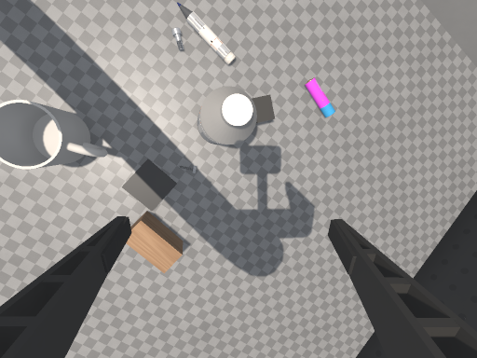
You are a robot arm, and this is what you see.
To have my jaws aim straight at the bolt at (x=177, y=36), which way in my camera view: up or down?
up

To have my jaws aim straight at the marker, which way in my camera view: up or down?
up

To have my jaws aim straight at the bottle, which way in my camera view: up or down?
up

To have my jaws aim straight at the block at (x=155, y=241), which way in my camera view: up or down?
down

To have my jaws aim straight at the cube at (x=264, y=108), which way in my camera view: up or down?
up

